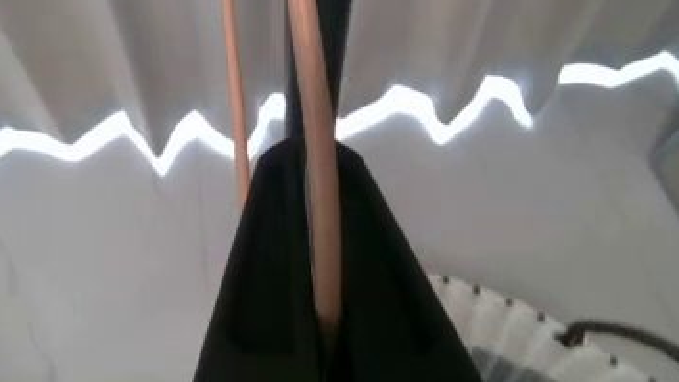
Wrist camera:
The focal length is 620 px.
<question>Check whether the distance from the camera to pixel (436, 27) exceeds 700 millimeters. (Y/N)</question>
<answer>Y</answer>
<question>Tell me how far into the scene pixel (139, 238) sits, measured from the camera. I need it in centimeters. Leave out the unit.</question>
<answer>118</answer>
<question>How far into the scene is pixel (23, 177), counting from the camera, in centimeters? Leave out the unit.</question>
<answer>121</answer>
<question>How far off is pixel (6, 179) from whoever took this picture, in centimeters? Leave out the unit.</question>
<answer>121</answer>
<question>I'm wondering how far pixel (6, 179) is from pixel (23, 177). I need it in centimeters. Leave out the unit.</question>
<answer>4</answer>
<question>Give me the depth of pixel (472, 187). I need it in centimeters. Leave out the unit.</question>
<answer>130</answer>
